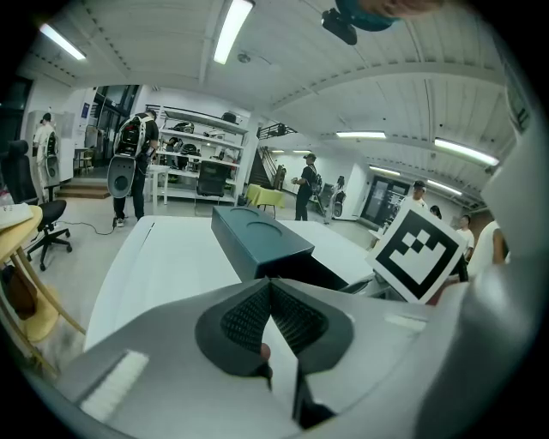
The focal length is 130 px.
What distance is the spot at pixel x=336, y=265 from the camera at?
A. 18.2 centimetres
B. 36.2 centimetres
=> B
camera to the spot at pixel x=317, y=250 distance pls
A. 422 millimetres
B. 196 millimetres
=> A
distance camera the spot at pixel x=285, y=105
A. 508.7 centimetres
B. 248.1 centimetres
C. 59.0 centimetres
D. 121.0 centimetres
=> B
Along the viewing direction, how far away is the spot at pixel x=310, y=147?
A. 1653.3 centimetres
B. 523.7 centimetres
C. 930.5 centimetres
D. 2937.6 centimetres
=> B
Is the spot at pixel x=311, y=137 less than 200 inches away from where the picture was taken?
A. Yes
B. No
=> A
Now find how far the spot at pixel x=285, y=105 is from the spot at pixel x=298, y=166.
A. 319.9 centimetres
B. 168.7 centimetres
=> A
